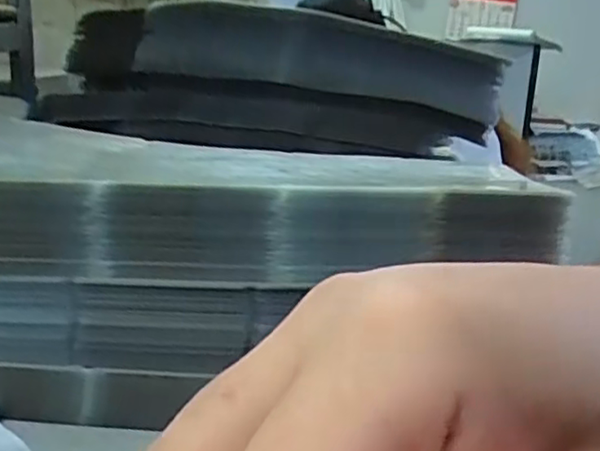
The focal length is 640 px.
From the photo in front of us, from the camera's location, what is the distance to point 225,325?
0.366 meters

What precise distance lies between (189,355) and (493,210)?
0.626 feet

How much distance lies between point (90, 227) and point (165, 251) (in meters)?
0.043

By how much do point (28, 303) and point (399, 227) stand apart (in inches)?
8.46

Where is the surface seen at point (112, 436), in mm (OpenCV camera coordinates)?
(-116, 130, 400)

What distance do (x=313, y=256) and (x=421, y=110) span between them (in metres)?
0.282

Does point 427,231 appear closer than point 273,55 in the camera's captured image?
Yes

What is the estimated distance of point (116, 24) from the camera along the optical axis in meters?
0.641

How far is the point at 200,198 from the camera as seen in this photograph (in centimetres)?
35.2

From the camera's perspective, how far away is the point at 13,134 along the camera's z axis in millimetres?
443

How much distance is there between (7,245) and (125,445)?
139 mm

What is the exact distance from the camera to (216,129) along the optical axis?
0.674 metres

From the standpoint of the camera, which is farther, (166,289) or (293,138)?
(293,138)

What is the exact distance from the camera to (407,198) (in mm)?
354

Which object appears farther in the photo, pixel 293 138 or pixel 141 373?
pixel 293 138

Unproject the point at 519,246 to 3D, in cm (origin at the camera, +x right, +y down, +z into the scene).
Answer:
(12.5, 1.2, 36.5)

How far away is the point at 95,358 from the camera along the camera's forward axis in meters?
0.376

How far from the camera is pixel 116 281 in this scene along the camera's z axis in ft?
1.192

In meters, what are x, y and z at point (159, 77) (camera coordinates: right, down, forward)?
(-0.142, -0.150, 0.652)

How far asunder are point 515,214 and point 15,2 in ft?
1.549

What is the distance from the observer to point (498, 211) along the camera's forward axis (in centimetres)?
35.5
